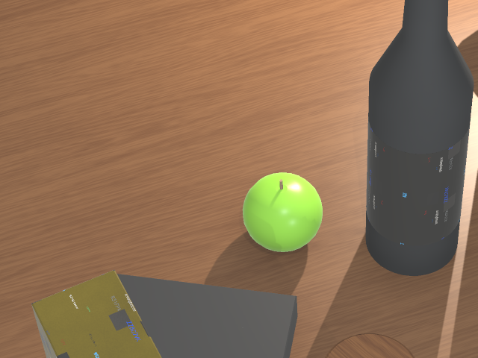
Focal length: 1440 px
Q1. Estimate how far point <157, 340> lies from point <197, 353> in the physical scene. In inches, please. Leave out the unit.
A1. 1.3

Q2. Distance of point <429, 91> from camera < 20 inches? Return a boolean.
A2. False

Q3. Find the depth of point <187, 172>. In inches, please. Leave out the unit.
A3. 49.3

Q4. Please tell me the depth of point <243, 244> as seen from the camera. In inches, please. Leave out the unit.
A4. 47.2

